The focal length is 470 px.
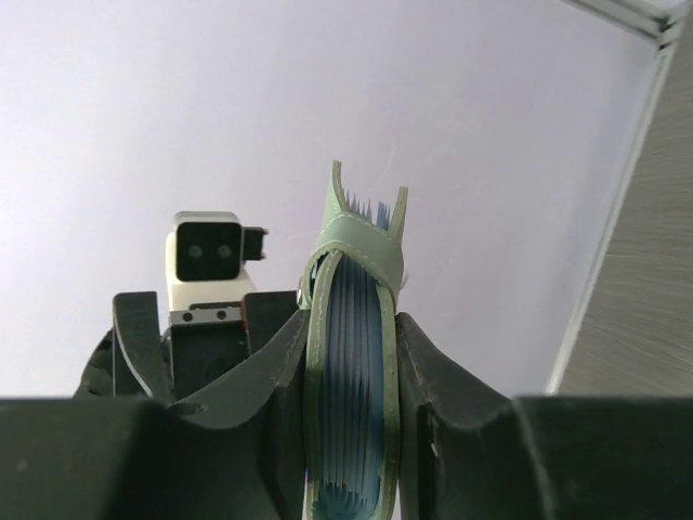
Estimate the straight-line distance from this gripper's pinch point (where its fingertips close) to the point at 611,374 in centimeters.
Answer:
49.4

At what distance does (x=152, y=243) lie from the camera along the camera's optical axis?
0.608 metres

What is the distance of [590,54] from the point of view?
2.181 feet

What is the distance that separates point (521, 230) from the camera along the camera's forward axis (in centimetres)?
67.8

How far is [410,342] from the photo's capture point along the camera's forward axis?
11.2 centimetres

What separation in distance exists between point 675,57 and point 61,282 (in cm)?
82.8

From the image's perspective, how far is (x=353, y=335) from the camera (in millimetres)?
117

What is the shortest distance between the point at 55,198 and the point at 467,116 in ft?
1.790

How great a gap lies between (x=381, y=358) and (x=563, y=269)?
661 millimetres

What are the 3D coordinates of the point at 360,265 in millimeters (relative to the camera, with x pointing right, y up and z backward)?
(4, -2, -132)

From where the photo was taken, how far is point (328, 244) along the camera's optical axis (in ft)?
0.440

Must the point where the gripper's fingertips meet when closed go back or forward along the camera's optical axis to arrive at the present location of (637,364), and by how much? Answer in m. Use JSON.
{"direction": "forward", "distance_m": 0.343}

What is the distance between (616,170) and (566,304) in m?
0.213

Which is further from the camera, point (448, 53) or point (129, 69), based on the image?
point (448, 53)

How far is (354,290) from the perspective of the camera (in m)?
0.127

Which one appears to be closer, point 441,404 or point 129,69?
point 441,404

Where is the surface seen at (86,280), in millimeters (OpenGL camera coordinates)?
(-330, -26, -600)

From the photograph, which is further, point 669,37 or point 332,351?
point 669,37

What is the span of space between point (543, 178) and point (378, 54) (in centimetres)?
29.3

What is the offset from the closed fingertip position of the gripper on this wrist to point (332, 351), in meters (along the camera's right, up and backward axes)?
(-0.005, -0.002, 0.036)

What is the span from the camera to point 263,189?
0.623 m

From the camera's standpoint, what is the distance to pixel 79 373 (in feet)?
1.996

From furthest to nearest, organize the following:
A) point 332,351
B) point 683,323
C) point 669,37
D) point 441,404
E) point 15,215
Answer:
point 669,37
point 15,215
point 683,323
point 332,351
point 441,404

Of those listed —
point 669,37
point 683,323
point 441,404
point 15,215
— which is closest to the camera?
point 441,404

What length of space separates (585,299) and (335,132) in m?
0.402

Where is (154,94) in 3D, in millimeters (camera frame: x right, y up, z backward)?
(-239, 206, -590)

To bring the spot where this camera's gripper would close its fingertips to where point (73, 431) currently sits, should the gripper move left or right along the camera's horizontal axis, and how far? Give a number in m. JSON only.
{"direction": "left", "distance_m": 0.021}
